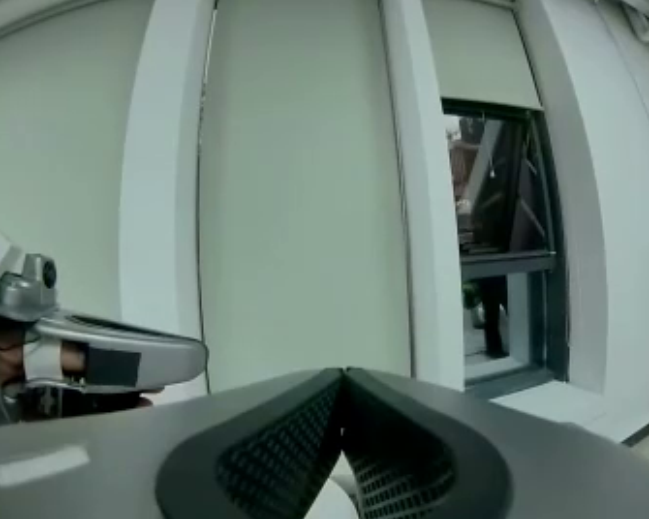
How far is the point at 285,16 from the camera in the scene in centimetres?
107.2

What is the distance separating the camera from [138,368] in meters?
0.14

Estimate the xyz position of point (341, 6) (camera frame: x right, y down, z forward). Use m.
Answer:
(0.062, -1.184, 1.091)

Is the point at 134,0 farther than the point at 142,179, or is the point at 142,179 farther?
the point at 134,0

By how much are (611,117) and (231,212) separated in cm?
186.8

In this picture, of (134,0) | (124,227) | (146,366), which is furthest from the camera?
(134,0)

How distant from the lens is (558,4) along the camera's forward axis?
98.6 centimetres

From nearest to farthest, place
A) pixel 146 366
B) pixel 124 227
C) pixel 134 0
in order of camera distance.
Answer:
pixel 146 366
pixel 124 227
pixel 134 0

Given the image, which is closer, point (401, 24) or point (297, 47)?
point (401, 24)

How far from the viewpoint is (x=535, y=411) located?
1025 millimetres

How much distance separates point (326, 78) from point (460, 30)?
81.4 centimetres

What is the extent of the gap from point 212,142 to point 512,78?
149.1cm

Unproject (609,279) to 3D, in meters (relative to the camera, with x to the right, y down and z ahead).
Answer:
(1.241, 0.118, 0.958)

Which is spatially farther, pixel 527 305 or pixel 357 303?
pixel 527 305

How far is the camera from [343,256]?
1.07 meters

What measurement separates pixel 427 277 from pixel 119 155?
1.29 metres

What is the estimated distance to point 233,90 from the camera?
1.05m

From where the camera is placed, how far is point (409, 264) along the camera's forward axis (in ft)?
3.53

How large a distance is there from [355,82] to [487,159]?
81.1 cm

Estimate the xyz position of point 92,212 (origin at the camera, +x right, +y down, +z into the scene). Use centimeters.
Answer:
(-95.5, -17.5, 103.1)

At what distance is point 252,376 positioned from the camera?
3.404 ft

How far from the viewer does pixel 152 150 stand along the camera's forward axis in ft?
2.91

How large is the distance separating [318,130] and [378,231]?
45.8cm
